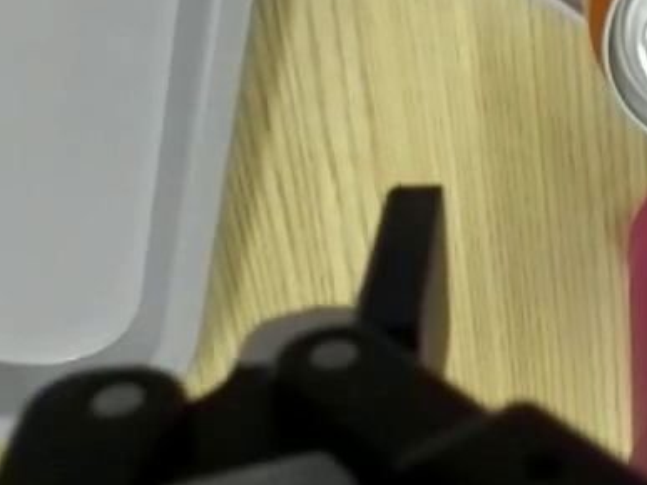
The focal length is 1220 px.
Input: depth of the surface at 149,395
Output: 0.113 m
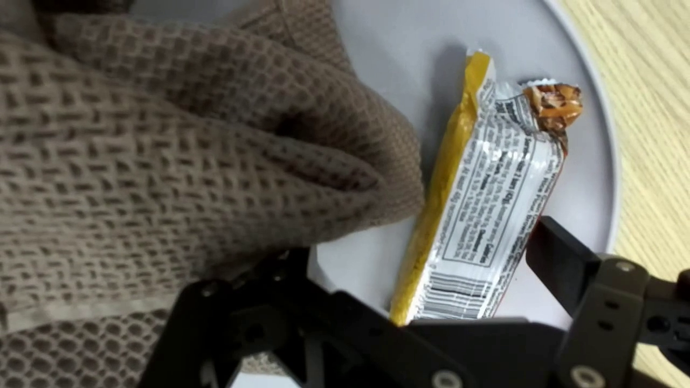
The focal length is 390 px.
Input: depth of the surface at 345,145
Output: 0.131 m
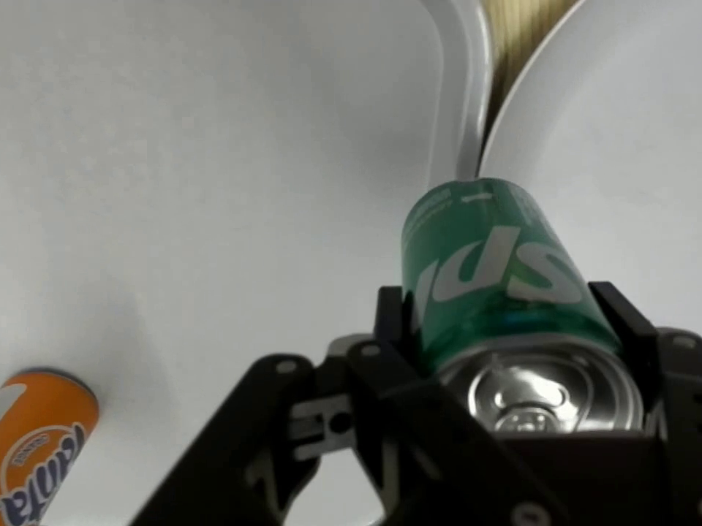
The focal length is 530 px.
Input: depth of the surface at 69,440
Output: 0.311 m
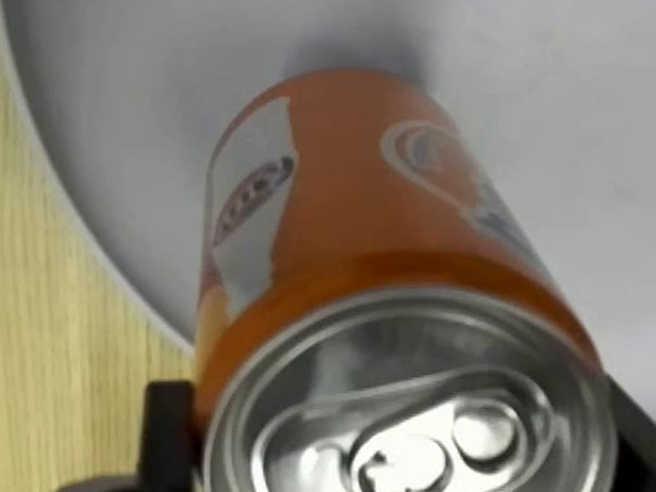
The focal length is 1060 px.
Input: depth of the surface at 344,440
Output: 0.145 m
